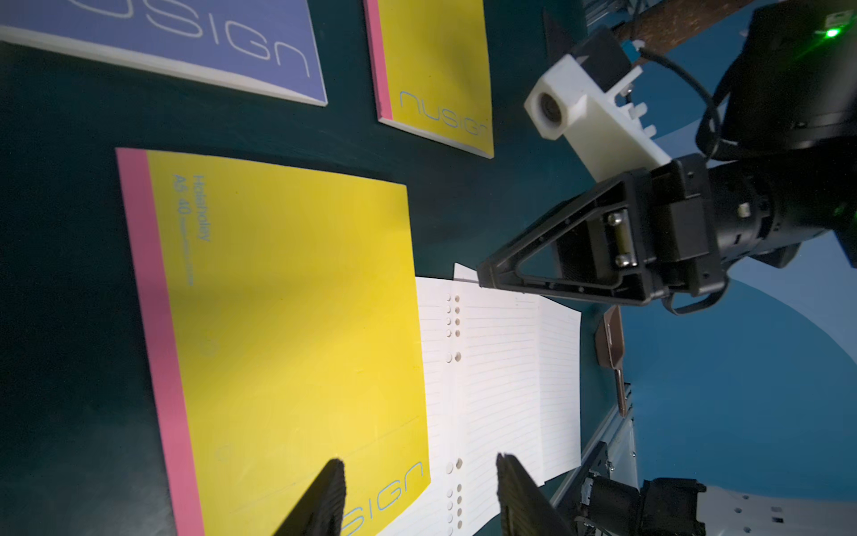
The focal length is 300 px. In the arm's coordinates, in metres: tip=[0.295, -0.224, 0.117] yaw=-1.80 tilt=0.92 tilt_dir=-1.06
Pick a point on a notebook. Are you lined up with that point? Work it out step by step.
Notebook: at (286, 324)
Spot straight below the gripper: (300, 394)
Error right in the picture ≈ -0.009 m
Error up in the picture ≈ 0.037 m
Picture right, in the arm's axes = (cos(yaw), sin(yaw)) = (cos(-1.80), sin(-1.80)) = (-0.227, -0.974)
Picture up, in the arm's axes = (-sin(yaw), cos(yaw)) = (0.974, -0.227)
Move = error right * picture right + error up * picture up = -0.009 * (-0.227, -0.974) + 0.037 * (0.974, -0.227) = (0.038, 0.000) m
New position = tip + move = (0.295, -0.224) + (0.038, 0.000) = (0.333, -0.224) m
Length of the move = sqrt(0.038^2 + 0.000^2) = 0.038 m
Lined up (within 0.02 m)? 0.038 >= 0.02, so no
